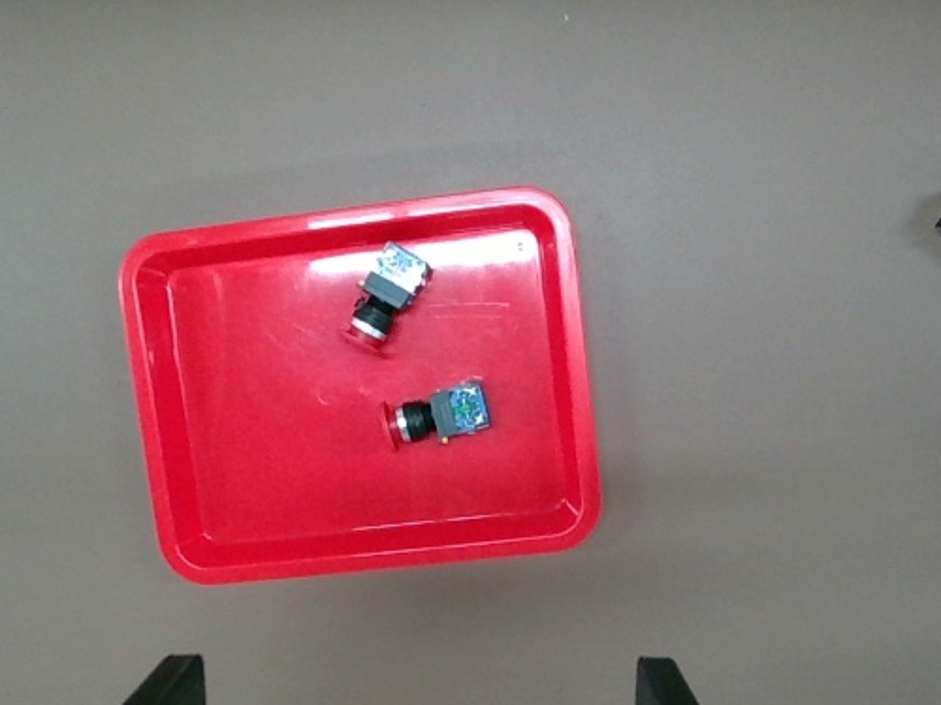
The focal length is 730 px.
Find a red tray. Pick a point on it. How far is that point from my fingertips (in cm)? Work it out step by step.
Where the fingertips would meet: pixel (423, 673), depth ≈ 16.4 cm
Red tray: pixel (277, 474), depth ≈ 56.2 cm
Ahead = object depth − fingertip depth = 56.2 − 16.4 = 39.8 cm
Right of the fingertips ≈ -13.7 cm
Down from the fingertips ≈ -0.3 cm
Total distance = √(ahead² + right² + down²) = √(39.8² + (-13.7)² + (-0.3)²) = 42.1 cm
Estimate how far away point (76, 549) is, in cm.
57.6
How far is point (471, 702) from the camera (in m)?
0.57
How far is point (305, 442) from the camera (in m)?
0.56
